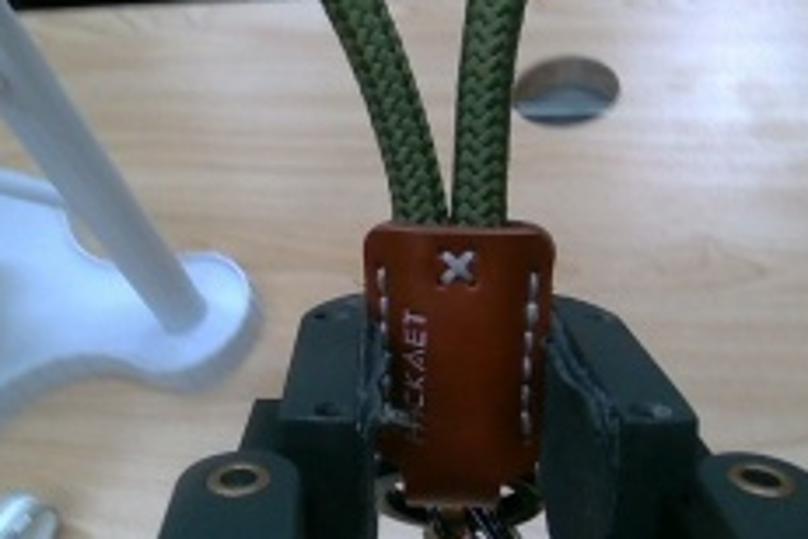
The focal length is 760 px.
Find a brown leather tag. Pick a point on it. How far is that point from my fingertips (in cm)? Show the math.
Where the fingertips would meet: pixel (453, 362), depth ≈ 11.2 cm
Brown leather tag: pixel (452, 278), depth ≈ 8.6 cm
Forward = object depth - fingertip depth = 8.6 - 11.2 = -2.6 cm
Right of the fingertips ≈ -0.2 cm
Down from the fingertips ≈ -1.1 cm
Straight-line distance = √(forward² + right² + down²) = √((-2.6)² + (-0.2)² + (-1.1)²) = 2.8 cm
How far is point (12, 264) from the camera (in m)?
0.342
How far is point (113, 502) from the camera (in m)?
0.278
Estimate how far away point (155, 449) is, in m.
0.288
